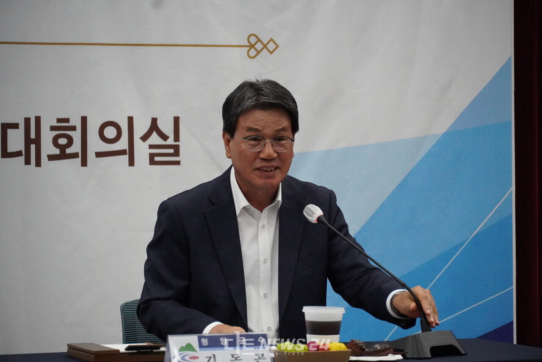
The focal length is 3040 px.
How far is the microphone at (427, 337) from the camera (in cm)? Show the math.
Edge pixels: (304, 207), (444, 356)
Actual size parallel to the image plane ≈ 45.3 cm
Size in pixels = sqrt((444 - 304)^2 + (356 - 207)^2) = 204 px
Depth = focal length * actual size / size in pixels = 3040 * 45.3 / 204 = 675.1 cm
